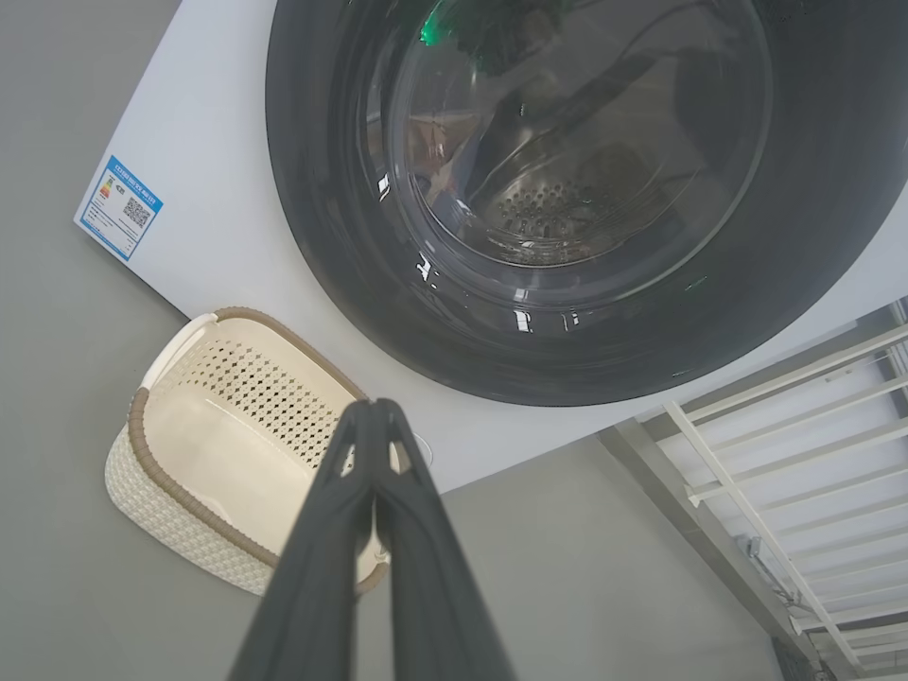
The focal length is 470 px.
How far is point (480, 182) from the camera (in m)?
0.399
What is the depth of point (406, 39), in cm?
33.7
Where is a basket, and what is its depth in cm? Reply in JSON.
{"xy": [240, 398], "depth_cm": 52.5}
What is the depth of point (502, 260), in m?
0.432
